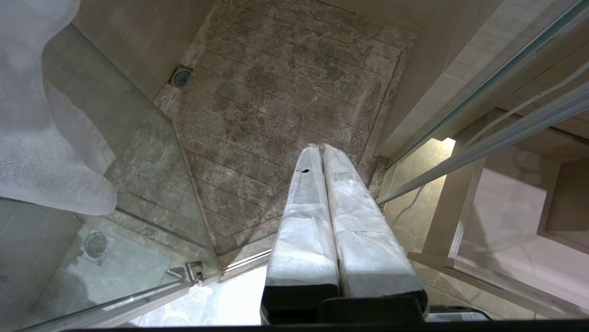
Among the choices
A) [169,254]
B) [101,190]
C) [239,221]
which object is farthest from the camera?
[239,221]

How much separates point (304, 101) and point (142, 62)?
0.560 metres

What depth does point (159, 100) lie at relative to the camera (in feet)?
3.672

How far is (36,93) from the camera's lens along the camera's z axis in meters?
0.286

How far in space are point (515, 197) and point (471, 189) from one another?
217mm

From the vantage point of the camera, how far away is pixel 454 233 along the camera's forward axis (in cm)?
65.1

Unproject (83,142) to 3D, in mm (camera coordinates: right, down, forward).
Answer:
(-245, -34, 350)

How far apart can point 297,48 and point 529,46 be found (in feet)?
2.911

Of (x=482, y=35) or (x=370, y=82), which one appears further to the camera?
(x=370, y=82)

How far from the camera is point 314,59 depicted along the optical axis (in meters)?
1.156

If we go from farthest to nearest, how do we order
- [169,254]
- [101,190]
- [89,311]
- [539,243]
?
[539,243] → [169,254] → [89,311] → [101,190]

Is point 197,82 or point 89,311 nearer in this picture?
point 89,311

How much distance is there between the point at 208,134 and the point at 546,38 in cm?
93.9

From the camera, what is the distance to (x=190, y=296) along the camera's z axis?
3.172 ft

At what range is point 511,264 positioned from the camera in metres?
0.749

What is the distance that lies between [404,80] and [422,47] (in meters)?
0.131

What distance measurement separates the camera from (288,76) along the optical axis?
1.138 metres

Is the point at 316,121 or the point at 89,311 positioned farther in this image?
the point at 316,121

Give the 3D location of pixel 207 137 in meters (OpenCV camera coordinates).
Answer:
(-0.309, -0.121, 1.072)

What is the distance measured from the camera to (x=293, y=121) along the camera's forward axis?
1.089 metres

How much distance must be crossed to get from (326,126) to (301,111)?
0.354ft

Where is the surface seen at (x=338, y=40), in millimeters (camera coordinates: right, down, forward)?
(177, -512, 1172)

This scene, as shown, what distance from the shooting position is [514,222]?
2.521 ft
